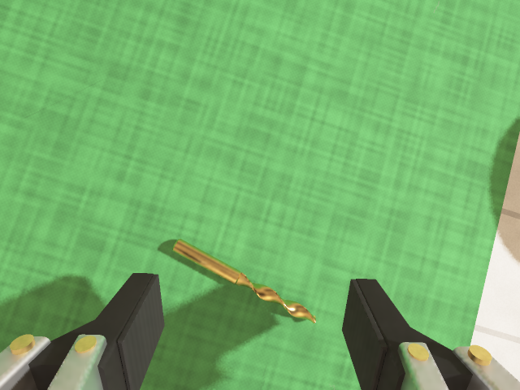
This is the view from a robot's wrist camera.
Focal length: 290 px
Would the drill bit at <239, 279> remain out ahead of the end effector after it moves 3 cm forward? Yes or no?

no

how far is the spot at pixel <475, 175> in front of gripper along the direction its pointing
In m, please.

0.051 m

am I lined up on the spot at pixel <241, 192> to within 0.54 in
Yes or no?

no

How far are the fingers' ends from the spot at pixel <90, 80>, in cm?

11.7 cm

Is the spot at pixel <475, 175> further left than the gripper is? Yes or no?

no

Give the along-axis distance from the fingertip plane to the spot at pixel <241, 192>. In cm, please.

3.9 cm

